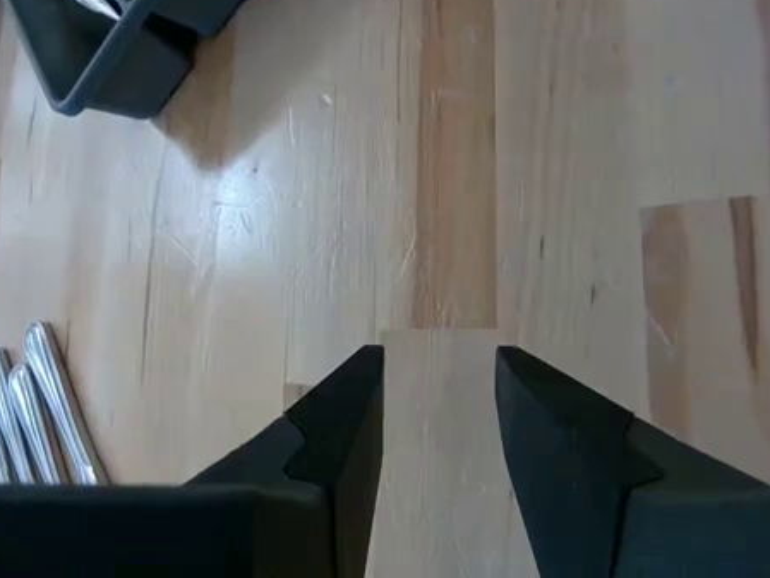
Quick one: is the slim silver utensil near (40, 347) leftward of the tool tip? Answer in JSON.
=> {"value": true}
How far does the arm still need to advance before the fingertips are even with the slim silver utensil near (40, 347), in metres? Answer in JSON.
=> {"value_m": 0.176}
